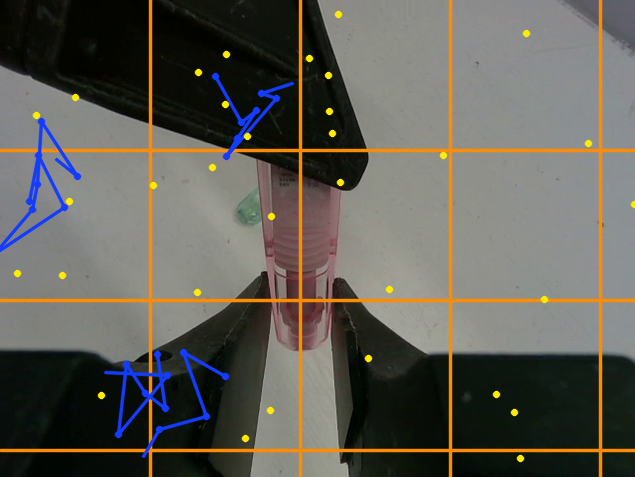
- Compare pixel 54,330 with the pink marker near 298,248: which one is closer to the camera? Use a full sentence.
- In this photo, of pixel 54,330 and the pink marker near 298,248, the one closer to the camera is the pink marker near 298,248.
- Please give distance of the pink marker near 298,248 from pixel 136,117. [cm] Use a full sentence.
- The direct distance between the pink marker near 298,248 and pixel 136,117 works out to 6.3 cm.
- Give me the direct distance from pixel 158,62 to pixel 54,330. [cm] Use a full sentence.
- Between pixel 158,62 and pixel 54,330, the distance is 26.4 cm.
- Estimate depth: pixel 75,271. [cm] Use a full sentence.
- The distance between the lens and pixel 75,271 is 29.2 cm.
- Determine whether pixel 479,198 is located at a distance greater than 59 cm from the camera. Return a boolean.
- false
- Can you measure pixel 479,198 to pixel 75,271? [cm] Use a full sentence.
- The distance of pixel 479,198 from pixel 75,271 is about 34.2 cm.
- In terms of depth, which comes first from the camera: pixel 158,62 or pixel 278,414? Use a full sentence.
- The nearer to the camera, of pixel 158,62 and pixel 278,414, is pixel 158,62.
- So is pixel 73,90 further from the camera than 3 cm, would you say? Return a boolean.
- true
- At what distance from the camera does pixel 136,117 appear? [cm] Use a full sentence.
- Pixel 136,117 sits 8.3 cm from the camera.
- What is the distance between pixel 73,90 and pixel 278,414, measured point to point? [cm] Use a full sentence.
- The straight-line distance between pixel 73,90 and pixel 278,414 is 24.4 cm.
